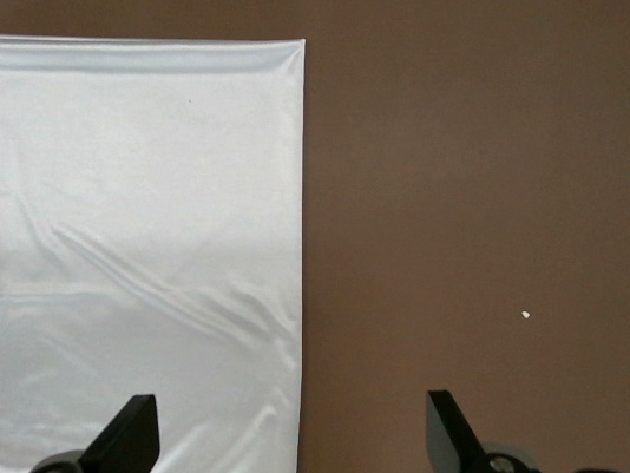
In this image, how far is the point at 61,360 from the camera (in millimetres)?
645

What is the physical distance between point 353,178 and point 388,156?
55mm

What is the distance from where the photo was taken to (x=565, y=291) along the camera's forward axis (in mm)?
602

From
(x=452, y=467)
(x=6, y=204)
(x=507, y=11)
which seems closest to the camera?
(x=452, y=467)

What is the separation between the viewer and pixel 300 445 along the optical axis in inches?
25.27

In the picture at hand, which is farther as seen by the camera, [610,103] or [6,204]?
[6,204]

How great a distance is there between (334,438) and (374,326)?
0.170m

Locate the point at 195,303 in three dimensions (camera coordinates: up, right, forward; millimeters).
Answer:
(-92, -164, 630)

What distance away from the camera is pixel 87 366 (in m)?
0.645

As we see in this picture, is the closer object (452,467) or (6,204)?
(452,467)

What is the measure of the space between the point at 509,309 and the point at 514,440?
186mm

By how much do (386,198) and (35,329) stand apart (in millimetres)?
519

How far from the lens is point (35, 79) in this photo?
1.998 feet

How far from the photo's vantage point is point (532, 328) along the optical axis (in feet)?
1.998

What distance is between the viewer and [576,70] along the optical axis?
0.574 meters

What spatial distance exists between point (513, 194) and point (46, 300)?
65.3cm

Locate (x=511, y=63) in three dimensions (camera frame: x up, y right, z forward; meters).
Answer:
(0.223, 0.253, 0.577)

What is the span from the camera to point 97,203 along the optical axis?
24.50 inches

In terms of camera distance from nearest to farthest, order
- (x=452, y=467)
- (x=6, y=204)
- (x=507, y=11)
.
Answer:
(x=452, y=467)
(x=507, y=11)
(x=6, y=204)

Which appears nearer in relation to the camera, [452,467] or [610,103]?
[452,467]

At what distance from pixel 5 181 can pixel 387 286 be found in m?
0.539

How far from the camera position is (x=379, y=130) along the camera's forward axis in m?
0.594

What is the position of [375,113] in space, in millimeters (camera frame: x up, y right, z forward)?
(160, 79, 592)
